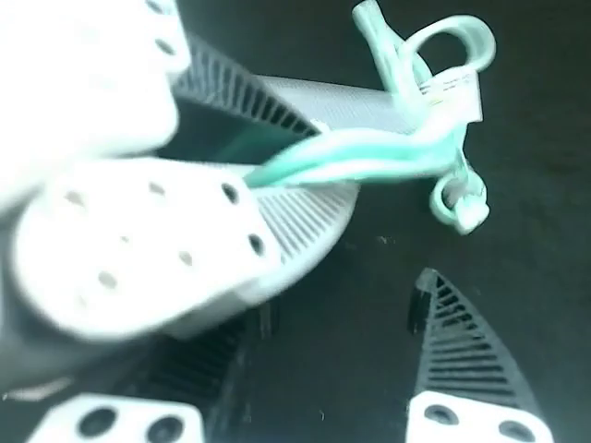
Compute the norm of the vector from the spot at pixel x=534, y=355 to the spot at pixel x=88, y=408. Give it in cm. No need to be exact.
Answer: 18
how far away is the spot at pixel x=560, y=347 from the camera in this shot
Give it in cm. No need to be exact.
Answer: 18
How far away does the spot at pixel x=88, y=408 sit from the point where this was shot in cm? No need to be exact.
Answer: 7
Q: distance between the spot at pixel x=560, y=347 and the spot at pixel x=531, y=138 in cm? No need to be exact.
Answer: 10
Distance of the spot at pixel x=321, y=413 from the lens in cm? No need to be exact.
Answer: 19
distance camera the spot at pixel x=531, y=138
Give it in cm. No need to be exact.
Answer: 22
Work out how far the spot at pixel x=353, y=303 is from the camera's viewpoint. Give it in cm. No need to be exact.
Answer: 21
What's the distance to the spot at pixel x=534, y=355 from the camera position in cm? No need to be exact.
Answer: 18
